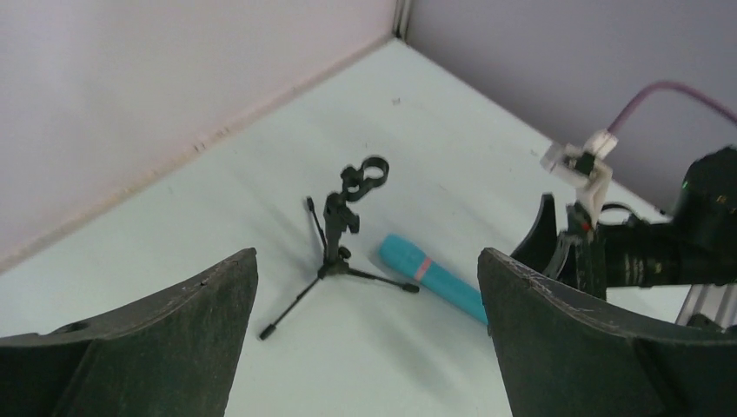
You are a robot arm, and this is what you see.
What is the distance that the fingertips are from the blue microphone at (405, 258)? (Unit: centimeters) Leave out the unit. 36.4
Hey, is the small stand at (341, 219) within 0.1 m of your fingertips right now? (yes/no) No
